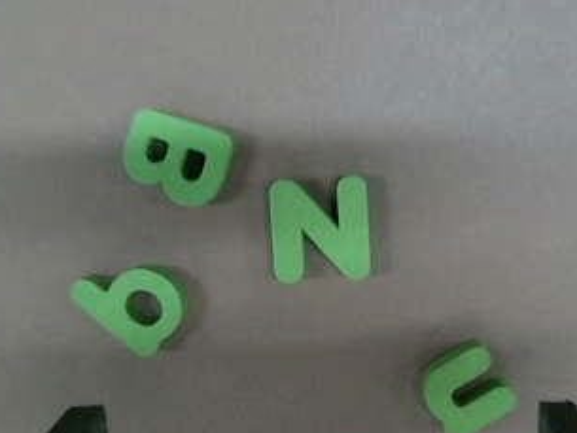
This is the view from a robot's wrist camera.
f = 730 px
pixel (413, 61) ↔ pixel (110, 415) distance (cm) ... 14.8
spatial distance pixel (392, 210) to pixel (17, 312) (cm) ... 12.3
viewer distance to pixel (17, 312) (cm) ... 24.7
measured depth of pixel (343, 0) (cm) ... 21.8
